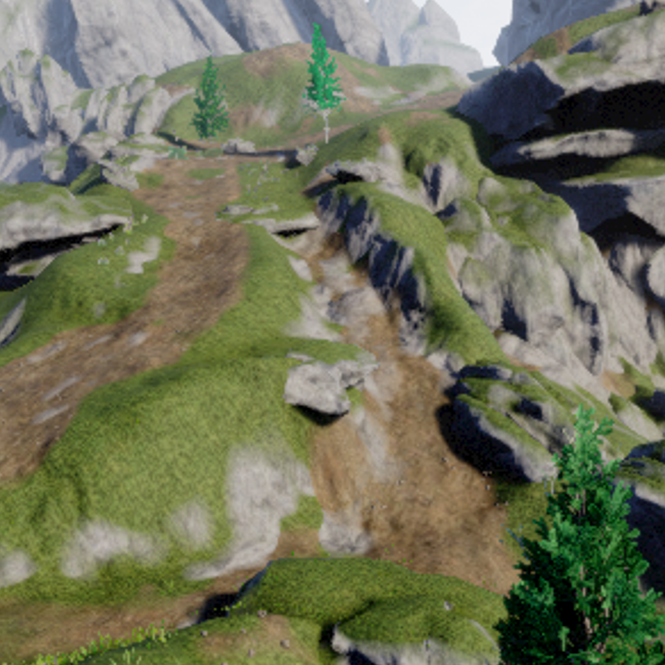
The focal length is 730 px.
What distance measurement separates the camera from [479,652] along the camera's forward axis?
2122 centimetres

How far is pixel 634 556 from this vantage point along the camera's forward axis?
8.59 metres

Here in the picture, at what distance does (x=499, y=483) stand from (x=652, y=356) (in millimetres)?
32119

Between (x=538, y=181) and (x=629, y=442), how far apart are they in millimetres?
30801

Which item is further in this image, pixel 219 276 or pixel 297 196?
pixel 297 196

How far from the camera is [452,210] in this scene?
60.4 metres

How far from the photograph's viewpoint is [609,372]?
5745cm

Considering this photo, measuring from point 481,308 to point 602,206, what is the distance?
54.8 feet

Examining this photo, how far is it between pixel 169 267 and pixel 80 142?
35671 mm

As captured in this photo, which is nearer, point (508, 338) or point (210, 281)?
point (210, 281)

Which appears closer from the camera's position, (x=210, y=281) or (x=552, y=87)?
(x=210, y=281)

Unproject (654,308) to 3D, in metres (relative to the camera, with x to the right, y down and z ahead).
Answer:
(27.06, -1.82, 62.54)

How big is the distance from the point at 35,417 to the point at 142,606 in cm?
1193

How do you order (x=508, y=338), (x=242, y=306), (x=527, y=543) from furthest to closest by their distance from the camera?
(x=508, y=338) → (x=242, y=306) → (x=527, y=543)

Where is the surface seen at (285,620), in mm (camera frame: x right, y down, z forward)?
(-1510, 9262, 22654)

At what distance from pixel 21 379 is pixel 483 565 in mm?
25395

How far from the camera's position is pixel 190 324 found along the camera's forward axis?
4119cm

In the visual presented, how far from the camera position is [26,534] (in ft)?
96.6

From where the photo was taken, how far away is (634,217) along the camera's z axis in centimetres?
6243

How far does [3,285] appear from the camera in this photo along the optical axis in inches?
2268

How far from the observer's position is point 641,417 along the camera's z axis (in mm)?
52487

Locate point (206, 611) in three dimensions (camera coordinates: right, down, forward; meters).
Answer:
(-4.87, 10.76, 27.11)

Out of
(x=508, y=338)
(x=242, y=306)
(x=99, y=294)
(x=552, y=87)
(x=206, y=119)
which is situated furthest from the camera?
(x=206, y=119)
